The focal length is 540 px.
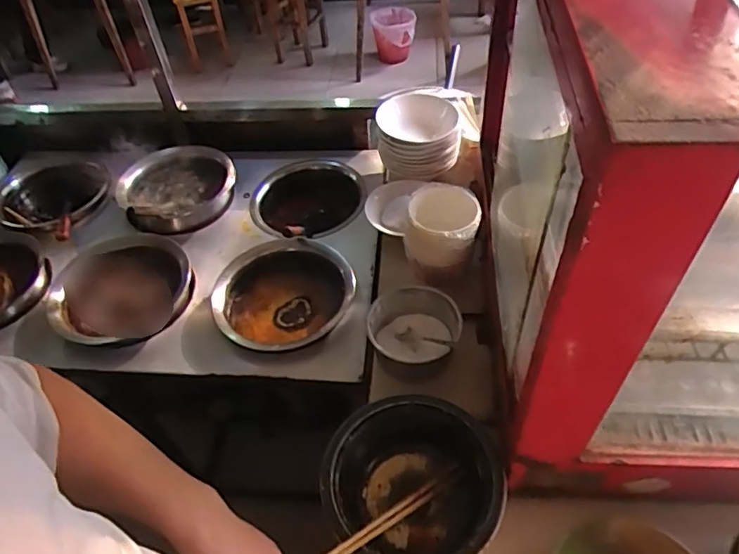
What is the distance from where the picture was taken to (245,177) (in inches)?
57.01

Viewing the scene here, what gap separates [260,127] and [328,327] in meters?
0.678

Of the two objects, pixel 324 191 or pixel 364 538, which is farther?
pixel 324 191

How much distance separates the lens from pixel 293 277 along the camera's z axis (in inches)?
45.00

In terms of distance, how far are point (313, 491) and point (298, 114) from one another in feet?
3.214

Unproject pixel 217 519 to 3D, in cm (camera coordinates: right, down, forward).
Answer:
(-13.5, 21.6, 48.2)

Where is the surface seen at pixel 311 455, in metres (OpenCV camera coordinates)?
(-0.151, 0.461, 1.399)

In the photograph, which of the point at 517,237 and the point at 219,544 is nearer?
the point at 219,544

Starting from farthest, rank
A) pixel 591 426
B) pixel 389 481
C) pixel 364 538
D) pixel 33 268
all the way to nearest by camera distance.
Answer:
pixel 33 268
pixel 389 481
pixel 364 538
pixel 591 426

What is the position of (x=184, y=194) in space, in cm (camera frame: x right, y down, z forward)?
(-46.5, -20.7, 135.9)

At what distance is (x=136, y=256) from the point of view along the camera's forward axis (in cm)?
119.9

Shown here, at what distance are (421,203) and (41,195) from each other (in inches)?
41.24

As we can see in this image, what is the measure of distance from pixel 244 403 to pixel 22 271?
0.581 m

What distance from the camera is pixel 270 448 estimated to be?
141.4 cm

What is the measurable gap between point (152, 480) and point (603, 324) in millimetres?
411

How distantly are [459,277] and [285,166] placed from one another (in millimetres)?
617

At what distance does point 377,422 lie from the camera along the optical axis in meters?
0.769

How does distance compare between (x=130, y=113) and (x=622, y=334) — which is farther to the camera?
(x=130, y=113)

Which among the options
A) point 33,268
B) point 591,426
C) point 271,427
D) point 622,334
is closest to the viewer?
point 622,334

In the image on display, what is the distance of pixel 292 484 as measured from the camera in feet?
4.704

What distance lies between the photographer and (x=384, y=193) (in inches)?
46.04

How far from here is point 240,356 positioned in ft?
3.277

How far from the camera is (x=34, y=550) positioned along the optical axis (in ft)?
0.846
